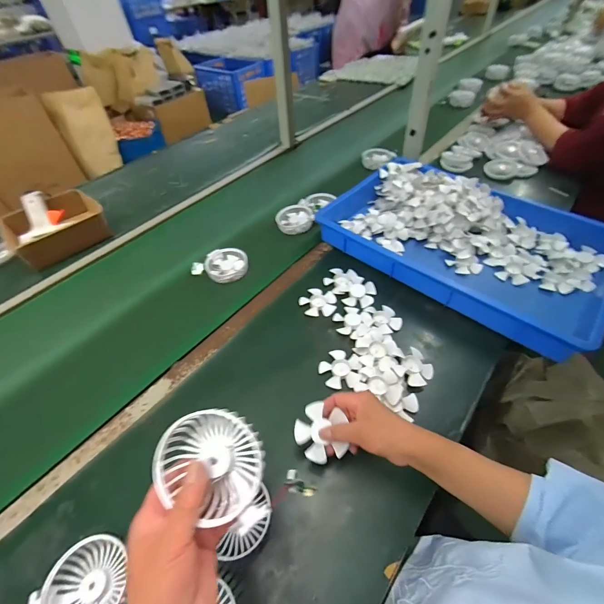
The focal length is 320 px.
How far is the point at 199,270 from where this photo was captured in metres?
0.740

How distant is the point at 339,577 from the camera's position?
1.222 feet

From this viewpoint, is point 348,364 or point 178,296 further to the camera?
point 178,296

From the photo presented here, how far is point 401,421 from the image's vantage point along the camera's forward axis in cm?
38.4

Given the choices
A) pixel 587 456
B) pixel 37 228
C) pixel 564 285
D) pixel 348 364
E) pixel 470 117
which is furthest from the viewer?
pixel 470 117

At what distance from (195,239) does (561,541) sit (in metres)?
0.852

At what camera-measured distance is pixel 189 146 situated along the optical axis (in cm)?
117.8

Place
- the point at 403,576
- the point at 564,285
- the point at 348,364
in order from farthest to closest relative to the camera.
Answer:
the point at 564,285 > the point at 348,364 > the point at 403,576

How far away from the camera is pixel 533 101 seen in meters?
1.022

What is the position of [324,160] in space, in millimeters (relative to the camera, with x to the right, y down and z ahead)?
(79, -489, 1097)

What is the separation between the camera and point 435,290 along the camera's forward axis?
0.613 metres

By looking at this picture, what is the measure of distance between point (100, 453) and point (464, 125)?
5.109 feet

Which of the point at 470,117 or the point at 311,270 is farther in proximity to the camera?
the point at 470,117

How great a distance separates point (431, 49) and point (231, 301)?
77.2 cm

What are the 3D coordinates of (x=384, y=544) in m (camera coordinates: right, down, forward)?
(0.102, 0.297, 0.388)

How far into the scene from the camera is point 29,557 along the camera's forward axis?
15.45 inches

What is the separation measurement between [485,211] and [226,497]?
76.5 cm

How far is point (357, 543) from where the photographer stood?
1.276ft

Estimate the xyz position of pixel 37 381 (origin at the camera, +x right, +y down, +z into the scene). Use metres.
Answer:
(-0.487, 0.147, 0.584)

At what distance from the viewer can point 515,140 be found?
1112 millimetres

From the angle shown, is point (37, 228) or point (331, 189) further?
point (331, 189)

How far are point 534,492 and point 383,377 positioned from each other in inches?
8.90

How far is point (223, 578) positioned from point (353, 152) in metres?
1.173
